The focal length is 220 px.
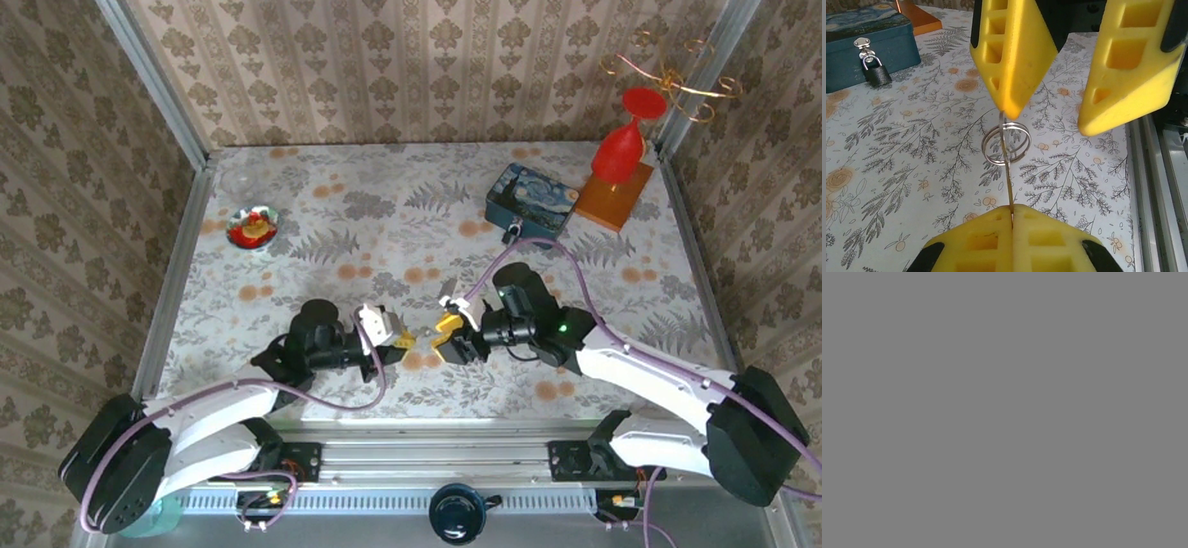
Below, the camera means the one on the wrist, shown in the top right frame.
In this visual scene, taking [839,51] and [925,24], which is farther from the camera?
[925,24]

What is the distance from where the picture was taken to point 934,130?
0.981 ft

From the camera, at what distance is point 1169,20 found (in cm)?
6.6

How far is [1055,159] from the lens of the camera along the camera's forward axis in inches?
10.52

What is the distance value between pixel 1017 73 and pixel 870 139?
261 mm

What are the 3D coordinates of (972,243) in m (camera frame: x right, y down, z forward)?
(-0.012, 0.036, 0.073)

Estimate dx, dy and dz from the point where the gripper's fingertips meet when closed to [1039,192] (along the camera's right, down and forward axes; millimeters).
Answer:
(32, 26, 142)

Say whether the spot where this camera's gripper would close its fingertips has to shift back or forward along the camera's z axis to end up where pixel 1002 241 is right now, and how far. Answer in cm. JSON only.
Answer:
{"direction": "back", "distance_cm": 2.8}

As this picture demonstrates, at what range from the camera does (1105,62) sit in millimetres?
76

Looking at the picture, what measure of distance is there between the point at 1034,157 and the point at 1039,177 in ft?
0.096

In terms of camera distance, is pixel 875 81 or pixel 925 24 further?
pixel 925 24

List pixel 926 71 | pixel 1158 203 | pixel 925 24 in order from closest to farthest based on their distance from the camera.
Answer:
pixel 1158 203 < pixel 926 71 < pixel 925 24

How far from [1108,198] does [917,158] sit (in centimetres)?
22.2

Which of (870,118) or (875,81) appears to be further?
(875,81)

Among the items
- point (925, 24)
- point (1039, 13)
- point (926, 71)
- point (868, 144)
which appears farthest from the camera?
point (925, 24)

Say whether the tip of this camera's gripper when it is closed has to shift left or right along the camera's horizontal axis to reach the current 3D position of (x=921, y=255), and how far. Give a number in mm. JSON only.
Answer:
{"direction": "left", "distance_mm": 25}

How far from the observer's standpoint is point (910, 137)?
290 millimetres

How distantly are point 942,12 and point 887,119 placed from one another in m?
0.454

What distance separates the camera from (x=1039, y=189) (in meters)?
0.238

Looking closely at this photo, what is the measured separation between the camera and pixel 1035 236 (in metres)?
0.072

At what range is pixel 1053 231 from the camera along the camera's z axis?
71 millimetres

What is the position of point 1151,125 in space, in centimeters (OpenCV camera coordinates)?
(20.2, -1.5, 31.1)

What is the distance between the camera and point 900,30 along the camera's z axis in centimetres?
36.3

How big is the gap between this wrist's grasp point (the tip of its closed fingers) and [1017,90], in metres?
0.058

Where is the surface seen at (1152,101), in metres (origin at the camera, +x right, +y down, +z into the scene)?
(0.051, -0.013, 0.078)

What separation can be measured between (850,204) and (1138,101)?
26.8 cm

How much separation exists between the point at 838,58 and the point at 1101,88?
15.76 inches
